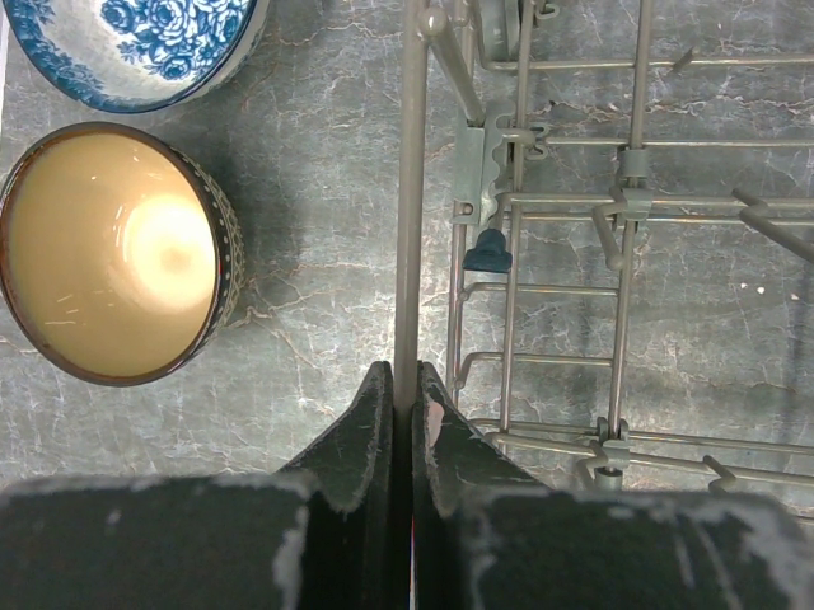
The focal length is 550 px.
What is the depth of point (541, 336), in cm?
25.8
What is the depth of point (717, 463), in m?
0.249
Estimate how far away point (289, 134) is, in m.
0.269
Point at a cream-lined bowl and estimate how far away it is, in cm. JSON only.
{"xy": [118, 253], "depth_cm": 27.6}
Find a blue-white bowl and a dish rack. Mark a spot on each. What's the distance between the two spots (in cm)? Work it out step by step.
Blue-white bowl: at (134, 56), depth ≈ 26.0 cm
Dish rack: at (482, 34), depth ≈ 23.5 cm
Difference in the image plane ≈ 16.3 cm
Depth difference = 26.0 - 23.5 = 2.5 cm
Straight-line distance = √(difference in the image plane² + depth difference²) = √(16.3² + 2.5²) = 16.5 cm
